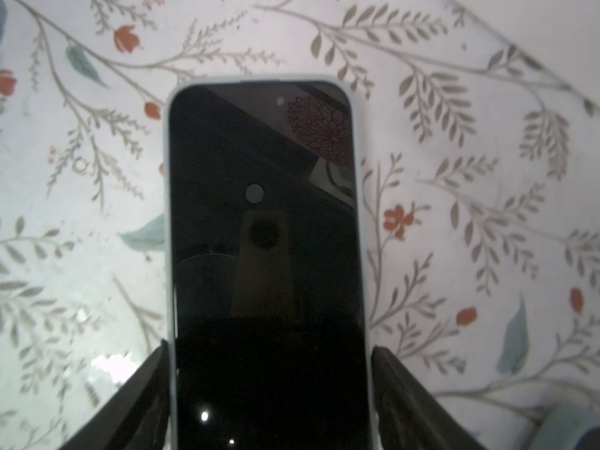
**Farther one, the point at <210, 387> or the point at <529, 293>?**
The point at <529, 293>.

**what depth is the point at <26, 126> at
Use centimeters.**
9.1 cm.

**Can you tell how far the point at <115, 175> is from the camera, in centimeters?**
9.6 cm.

